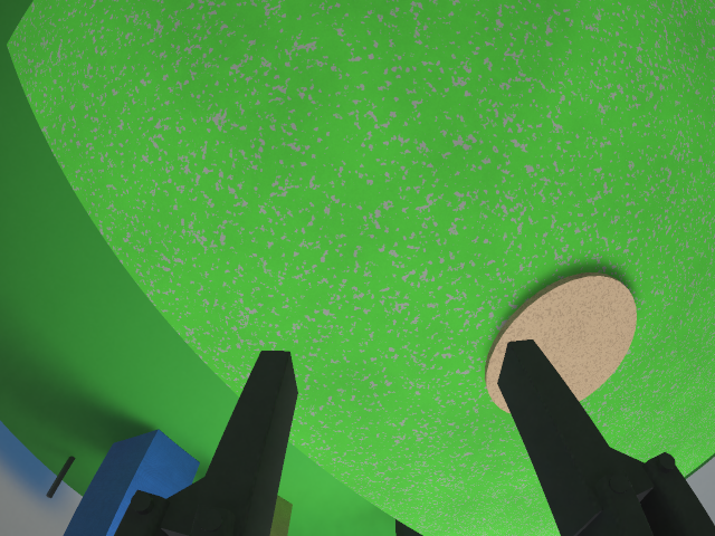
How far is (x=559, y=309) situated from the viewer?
0.14m

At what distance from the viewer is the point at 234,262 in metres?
0.14

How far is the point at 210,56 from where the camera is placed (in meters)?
0.10

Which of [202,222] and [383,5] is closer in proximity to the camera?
[383,5]

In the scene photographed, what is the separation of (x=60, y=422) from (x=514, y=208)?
2.75 m

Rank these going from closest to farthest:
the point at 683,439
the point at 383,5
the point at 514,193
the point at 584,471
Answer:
the point at 584,471
the point at 383,5
the point at 514,193
the point at 683,439

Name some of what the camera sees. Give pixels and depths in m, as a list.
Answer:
- coaster [571,332]: 0.145 m

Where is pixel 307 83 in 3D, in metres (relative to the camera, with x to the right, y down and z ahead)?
(-0.018, -0.066, 0.107)

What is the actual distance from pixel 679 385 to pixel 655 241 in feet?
0.55

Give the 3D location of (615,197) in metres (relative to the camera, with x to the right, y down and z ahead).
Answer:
(0.117, -0.032, 0.118)

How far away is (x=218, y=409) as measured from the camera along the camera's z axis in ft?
3.99

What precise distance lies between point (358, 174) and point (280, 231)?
3.8 cm

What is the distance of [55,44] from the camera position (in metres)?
0.09

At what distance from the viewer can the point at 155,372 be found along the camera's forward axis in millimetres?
1151

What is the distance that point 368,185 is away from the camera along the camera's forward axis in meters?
0.12

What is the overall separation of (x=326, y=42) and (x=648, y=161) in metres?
0.15

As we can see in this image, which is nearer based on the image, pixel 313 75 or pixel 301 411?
pixel 313 75

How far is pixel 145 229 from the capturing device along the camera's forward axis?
132mm
